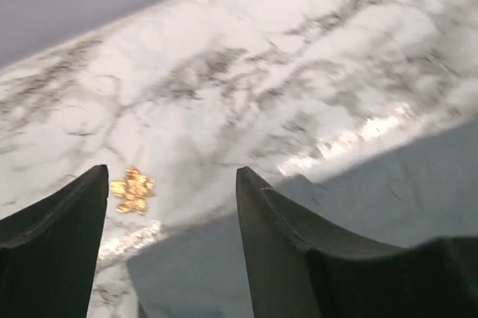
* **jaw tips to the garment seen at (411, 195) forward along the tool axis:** 7.3 centimetres
